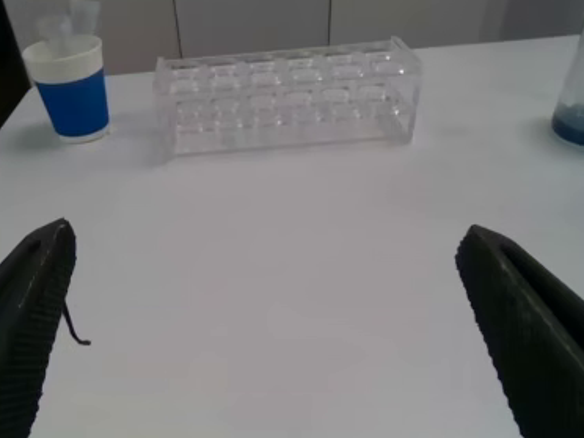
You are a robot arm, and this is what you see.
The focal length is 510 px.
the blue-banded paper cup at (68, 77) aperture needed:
6.3 cm.
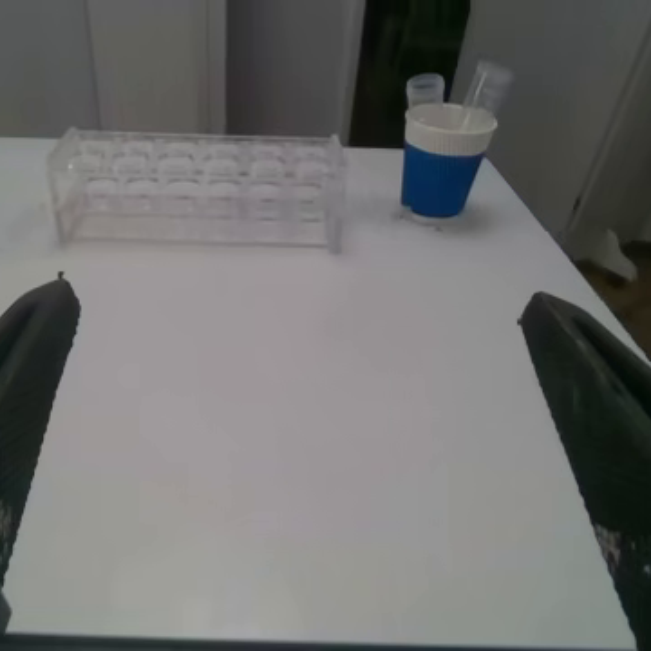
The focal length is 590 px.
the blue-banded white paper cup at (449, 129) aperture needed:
6.3 cm.
